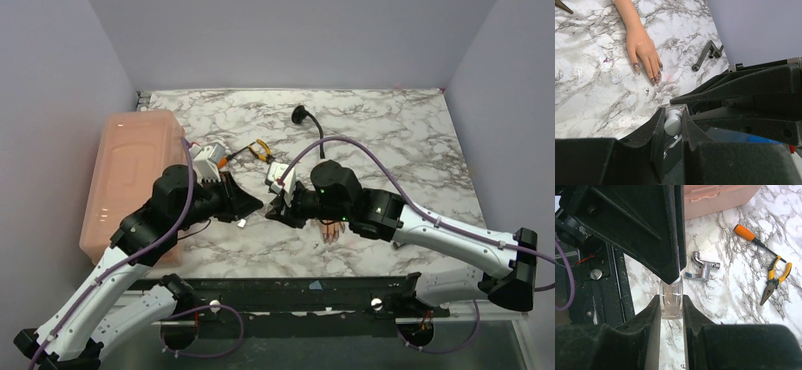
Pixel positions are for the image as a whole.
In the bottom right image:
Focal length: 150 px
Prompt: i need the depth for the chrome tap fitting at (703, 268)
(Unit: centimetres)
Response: Roughly 40.5 centimetres from the viewpoint.

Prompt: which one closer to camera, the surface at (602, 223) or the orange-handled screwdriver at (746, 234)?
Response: I'd say the surface at (602, 223).

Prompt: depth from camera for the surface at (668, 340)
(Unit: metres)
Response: 0.370 metres or so.

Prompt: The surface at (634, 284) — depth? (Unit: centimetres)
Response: The depth is 40.2 centimetres.

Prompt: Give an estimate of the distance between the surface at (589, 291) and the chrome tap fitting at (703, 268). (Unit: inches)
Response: 11.9 inches

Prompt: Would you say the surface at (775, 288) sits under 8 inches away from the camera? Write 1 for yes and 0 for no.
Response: 0

